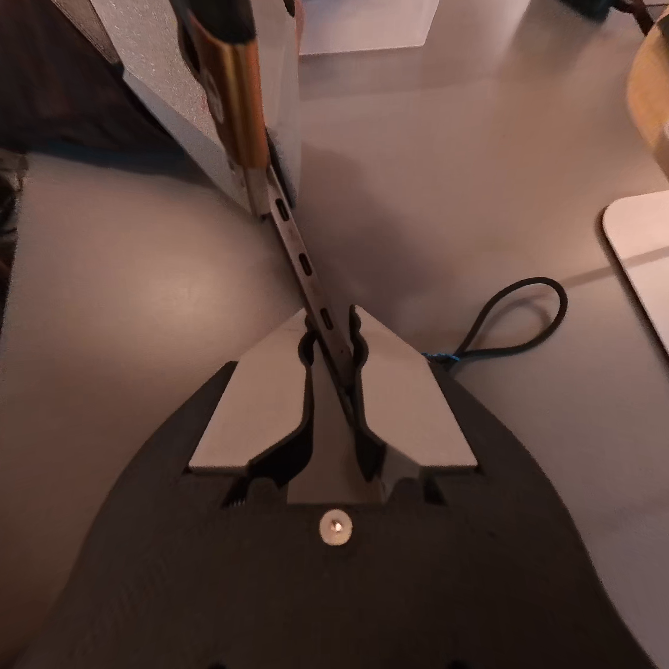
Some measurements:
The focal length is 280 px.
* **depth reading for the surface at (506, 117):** 25.4 cm
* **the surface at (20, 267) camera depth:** 20.3 cm
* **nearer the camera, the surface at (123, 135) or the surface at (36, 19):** the surface at (36, 19)
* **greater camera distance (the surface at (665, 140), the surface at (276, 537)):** the surface at (665, 140)
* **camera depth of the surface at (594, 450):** 18.2 cm
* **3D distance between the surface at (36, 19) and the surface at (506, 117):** 34.5 cm
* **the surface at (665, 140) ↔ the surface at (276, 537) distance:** 24.0 cm
